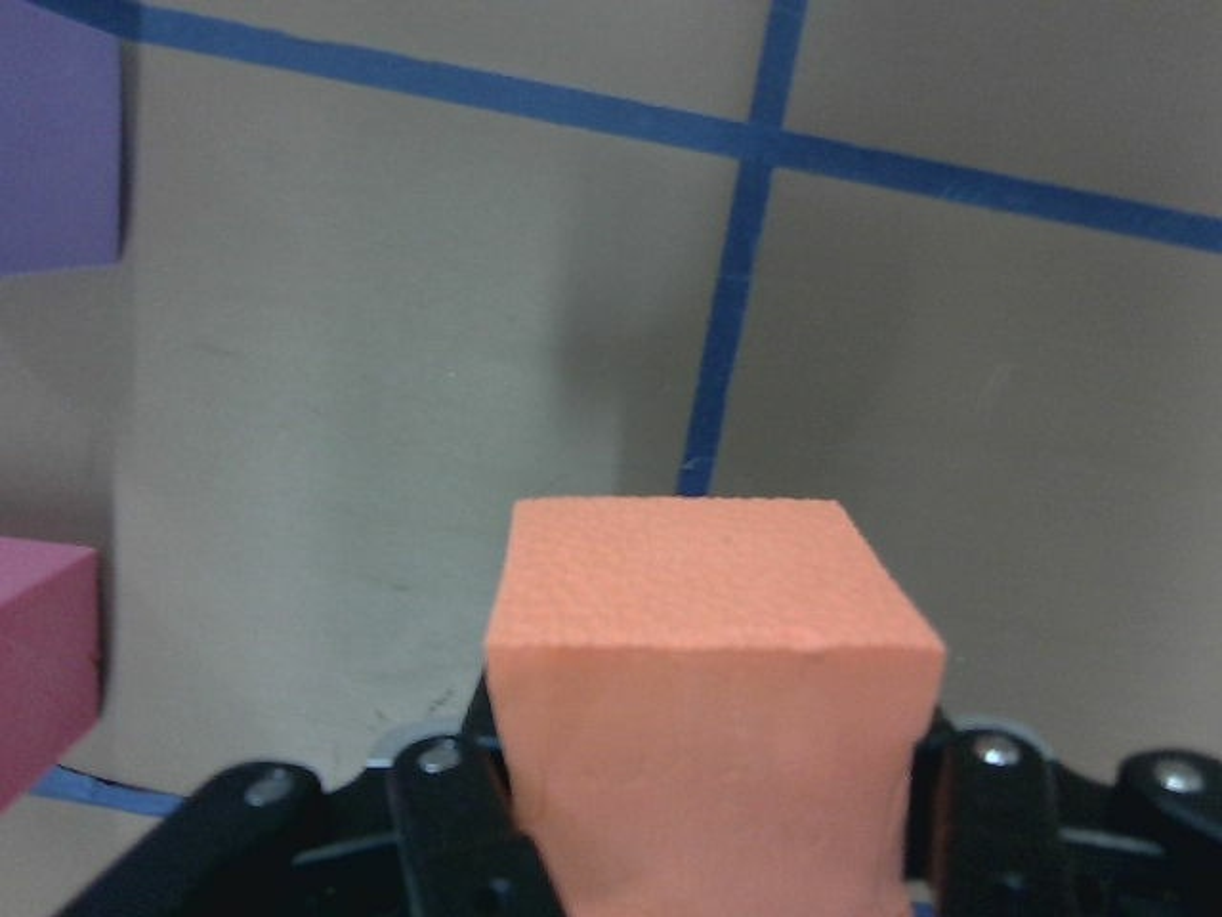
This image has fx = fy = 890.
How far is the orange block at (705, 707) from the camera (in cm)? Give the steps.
Actual size ≈ 5.8 cm
Edge pixels: (493, 707), (932, 707)
Size in the image = 932 − 493 = 439 px
Depth = focal length × actual size ÷ size in the image = 890 × 5.8 ÷ 439 = 11.8 cm
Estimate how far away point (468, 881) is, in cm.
8.3
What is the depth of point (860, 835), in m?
0.094
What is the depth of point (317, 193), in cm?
25.2
